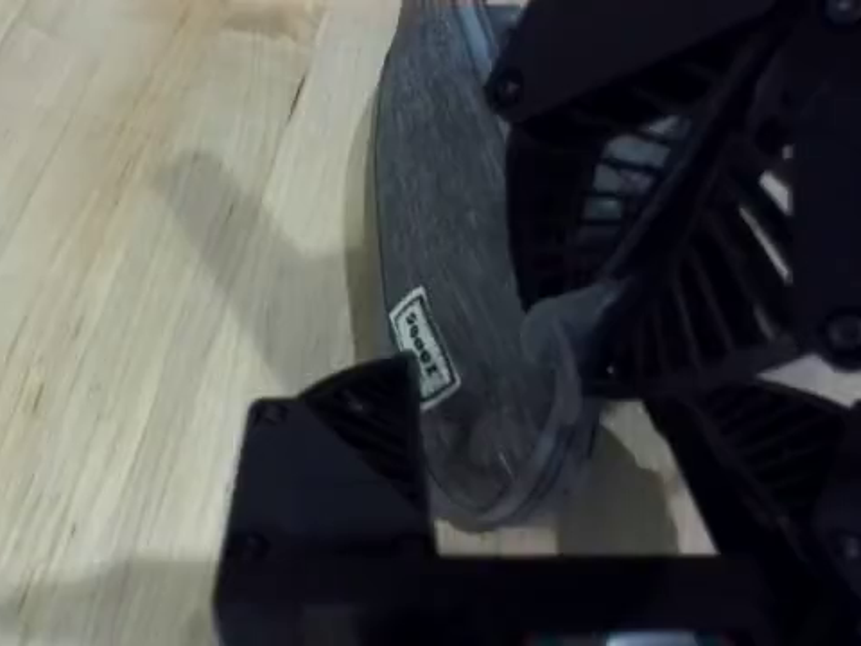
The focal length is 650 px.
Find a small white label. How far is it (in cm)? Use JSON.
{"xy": [413, 323], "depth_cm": 22.0}
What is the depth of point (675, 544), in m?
0.249
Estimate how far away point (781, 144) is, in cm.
10.1
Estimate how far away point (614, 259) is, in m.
0.135
